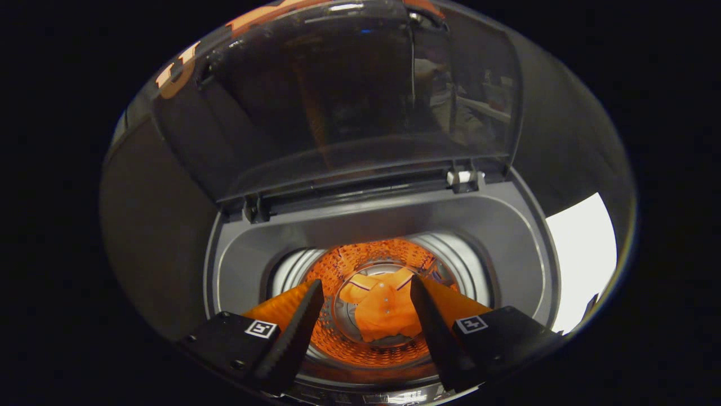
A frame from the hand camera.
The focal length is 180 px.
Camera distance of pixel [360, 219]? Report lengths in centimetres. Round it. 18
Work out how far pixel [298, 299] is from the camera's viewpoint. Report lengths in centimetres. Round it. 11
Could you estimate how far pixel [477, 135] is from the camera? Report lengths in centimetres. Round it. 14
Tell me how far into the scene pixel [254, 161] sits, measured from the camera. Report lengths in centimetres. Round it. 16
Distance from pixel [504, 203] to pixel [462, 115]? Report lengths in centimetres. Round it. 10
